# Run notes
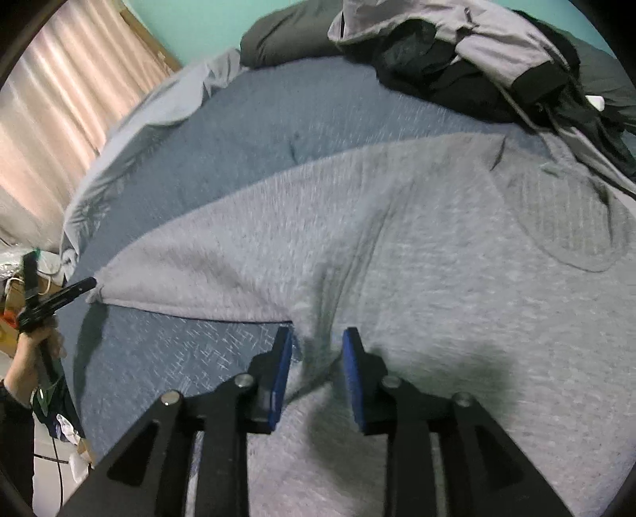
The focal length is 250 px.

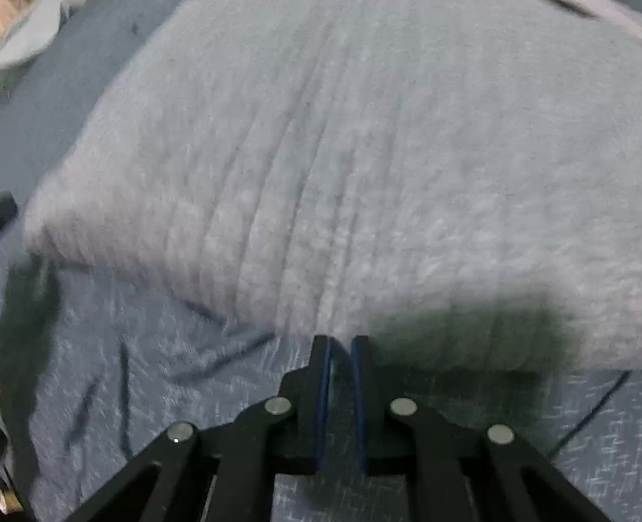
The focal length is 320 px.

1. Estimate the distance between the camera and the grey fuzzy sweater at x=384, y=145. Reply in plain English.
145 mm.
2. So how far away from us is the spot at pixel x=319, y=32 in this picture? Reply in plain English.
I'd say 187 mm.
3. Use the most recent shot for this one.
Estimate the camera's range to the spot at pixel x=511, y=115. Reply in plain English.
Estimated at 137 mm.
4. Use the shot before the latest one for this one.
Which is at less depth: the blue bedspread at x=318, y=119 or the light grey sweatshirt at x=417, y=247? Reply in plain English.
The light grey sweatshirt is closer.
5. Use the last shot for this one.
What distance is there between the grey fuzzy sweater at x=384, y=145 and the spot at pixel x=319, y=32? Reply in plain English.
Somewhere around 122 mm.
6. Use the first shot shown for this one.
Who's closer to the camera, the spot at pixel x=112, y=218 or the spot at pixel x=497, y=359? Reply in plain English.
It's the spot at pixel x=497, y=359.
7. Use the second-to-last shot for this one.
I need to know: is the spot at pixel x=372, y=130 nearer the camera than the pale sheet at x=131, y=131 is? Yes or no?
yes
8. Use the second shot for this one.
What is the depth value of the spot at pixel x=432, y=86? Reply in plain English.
It's roughly 154 mm from the lens.
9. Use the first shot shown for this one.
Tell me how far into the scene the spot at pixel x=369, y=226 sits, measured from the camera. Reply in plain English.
It's about 195 mm away.
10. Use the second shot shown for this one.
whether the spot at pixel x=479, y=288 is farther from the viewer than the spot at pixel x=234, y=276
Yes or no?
no
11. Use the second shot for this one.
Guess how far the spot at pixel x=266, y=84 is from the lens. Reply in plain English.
Roughly 174 mm from the viewpoint.
